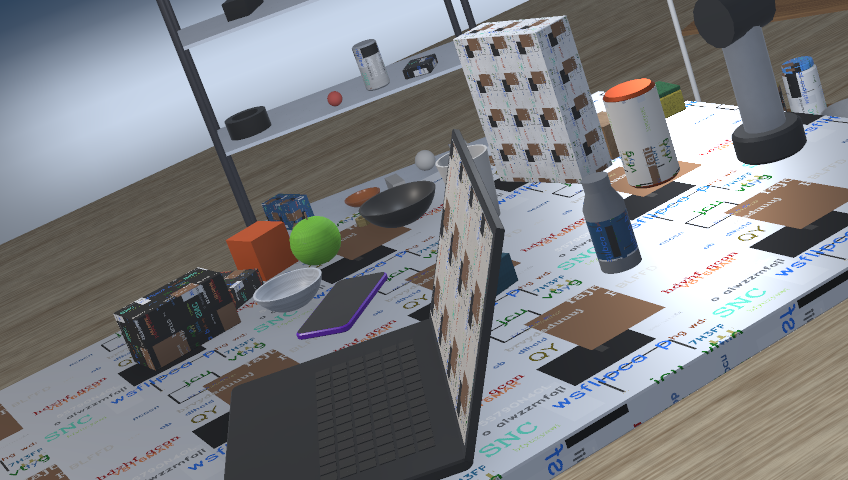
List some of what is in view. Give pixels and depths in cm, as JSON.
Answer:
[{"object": "box", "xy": [533, 100], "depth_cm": 194.9}, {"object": "phone", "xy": [342, 306], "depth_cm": 180.9}]

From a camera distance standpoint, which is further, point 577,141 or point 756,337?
point 577,141

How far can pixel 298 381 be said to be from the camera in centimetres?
163.2

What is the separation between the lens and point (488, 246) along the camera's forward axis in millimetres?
1306

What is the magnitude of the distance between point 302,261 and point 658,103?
0.509 meters

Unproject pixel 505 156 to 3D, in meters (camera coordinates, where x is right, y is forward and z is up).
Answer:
(0.110, 2.044, 0.113)

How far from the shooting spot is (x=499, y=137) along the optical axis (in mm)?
2034

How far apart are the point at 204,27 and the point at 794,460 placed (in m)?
1.953

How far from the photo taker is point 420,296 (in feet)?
5.834

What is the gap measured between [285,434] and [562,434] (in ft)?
1.021

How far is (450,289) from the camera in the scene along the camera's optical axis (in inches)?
59.85

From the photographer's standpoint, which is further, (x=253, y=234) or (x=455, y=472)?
(x=253, y=234)

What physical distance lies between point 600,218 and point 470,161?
0.681 feet

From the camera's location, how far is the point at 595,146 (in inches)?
77.29

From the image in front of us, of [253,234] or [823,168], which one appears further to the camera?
[253,234]

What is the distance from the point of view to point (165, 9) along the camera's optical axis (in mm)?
3709

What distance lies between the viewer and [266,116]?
3939mm

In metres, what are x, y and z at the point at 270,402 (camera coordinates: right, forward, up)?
(-0.163, 1.604, -0.172)
